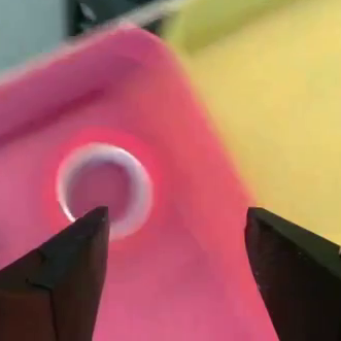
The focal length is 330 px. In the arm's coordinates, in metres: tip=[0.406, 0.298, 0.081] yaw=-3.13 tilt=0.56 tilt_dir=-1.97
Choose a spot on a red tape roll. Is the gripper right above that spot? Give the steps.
Red tape roll: at (107, 153)
Where the gripper would land: (134, 215)
Gap right in the picture ≈ -0.016 m
Gap up in the picture ≈ 0.029 m
Picture right, in the arm's axes = (cos(yaw), sin(yaw)) = (cos(-3.13), sin(-3.13)) = (-1.000, -0.012)
Picture up, in the arm's axes = (-sin(yaw), cos(yaw)) = (0.012, -1.000)
Move = gap right · picture right + gap up · picture up = -0.016 · (-1.000, -0.012) + 0.029 · (0.012, -1.000) = (0.016, -0.029) m
Goal = tip + move = (0.406, 0.298) + (0.016, -0.029) = (0.422, 0.269) m
Distance to move = √(0.016² + (-0.029)²) = 0.033 m
Lined up (within 0.02 m)? 0.033 ≥ 0.02, so no
